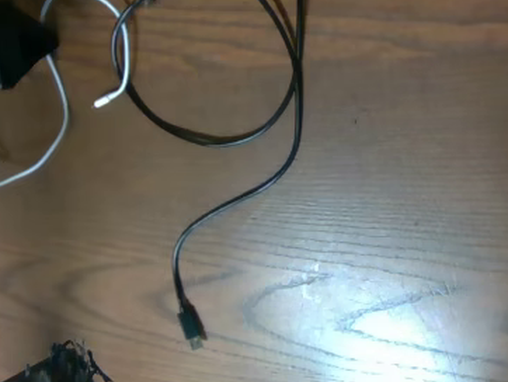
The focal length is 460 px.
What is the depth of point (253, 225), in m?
0.409
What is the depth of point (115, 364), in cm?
49.0
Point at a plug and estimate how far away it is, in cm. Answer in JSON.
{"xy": [190, 320], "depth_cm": 44.6}
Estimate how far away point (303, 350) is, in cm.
42.5
